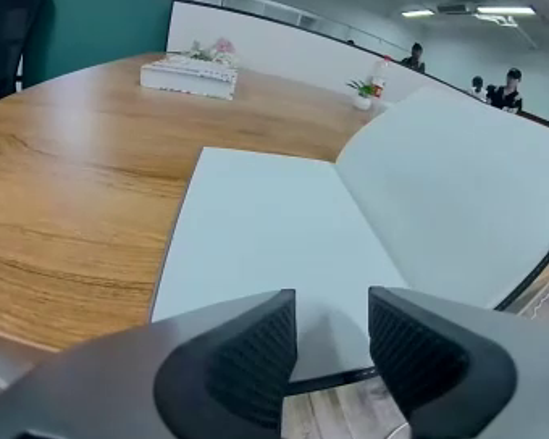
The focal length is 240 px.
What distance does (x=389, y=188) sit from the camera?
0.18 m

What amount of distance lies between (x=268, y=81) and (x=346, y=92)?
0.43m

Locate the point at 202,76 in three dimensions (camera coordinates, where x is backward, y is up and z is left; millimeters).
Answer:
(-383, 241, 135)

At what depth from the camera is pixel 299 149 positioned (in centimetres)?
29.2

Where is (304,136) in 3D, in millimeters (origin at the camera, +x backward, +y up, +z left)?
(-333, 118, -40)

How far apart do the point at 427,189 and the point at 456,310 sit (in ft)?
0.36

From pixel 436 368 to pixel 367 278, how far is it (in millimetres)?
82

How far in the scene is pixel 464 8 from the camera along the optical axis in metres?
2.73

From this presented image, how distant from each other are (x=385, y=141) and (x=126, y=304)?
233 mm

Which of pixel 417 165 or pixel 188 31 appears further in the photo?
pixel 188 31

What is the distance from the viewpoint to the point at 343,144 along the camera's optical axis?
0.34 meters

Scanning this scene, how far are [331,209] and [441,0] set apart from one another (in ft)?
21.30

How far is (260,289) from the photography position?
0.12 meters

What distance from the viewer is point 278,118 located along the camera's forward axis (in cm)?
37.8

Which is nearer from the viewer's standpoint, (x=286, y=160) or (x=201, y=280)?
(x=201, y=280)

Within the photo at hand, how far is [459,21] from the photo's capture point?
341.5 cm

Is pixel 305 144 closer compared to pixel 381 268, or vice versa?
pixel 381 268

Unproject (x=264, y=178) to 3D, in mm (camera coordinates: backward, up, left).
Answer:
(-210, 35, 10)

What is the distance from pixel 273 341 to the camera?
100 millimetres

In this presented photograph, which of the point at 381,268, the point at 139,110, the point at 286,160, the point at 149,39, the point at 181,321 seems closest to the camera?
the point at 181,321

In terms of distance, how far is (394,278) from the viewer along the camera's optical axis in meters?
0.14

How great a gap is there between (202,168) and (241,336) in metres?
0.15

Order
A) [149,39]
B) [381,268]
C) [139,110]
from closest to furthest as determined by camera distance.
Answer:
1. [381,268]
2. [139,110]
3. [149,39]
